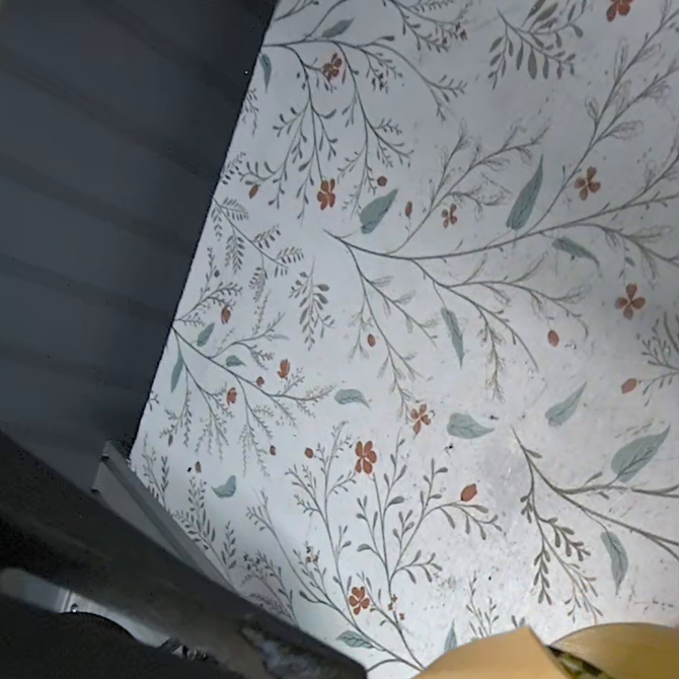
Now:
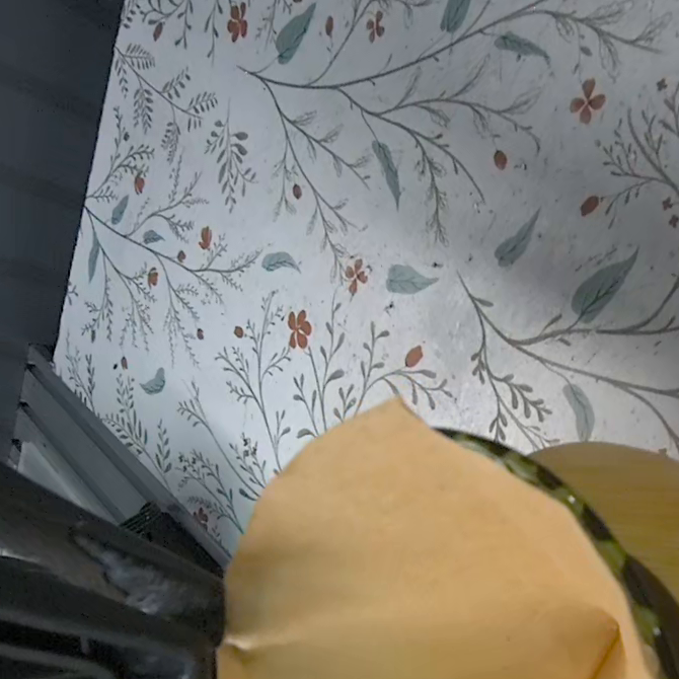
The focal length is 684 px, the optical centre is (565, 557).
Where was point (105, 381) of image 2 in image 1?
[179, 481]
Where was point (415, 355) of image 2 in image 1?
[469, 491]
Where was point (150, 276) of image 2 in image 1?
[229, 394]
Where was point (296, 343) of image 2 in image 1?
[361, 468]
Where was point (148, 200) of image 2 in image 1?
[233, 329]
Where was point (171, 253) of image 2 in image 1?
[251, 378]
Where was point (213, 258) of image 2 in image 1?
[289, 387]
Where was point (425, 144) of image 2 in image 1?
[487, 316]
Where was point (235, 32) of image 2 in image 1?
[324, 202]
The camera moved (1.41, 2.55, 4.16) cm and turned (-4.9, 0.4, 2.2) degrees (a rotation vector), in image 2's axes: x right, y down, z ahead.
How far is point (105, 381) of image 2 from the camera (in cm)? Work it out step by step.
In image 1: (179, 481)
Lens distortion: small, but non-square pixels can throw off triangulation
Estimated depth ≈ 45.3 cm
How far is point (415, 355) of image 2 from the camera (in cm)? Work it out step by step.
In image 1: (469, 491)
Lens distortion: small, but non-square pixels can throw off triangulation
Estimated depth ≈ 30.9 cm
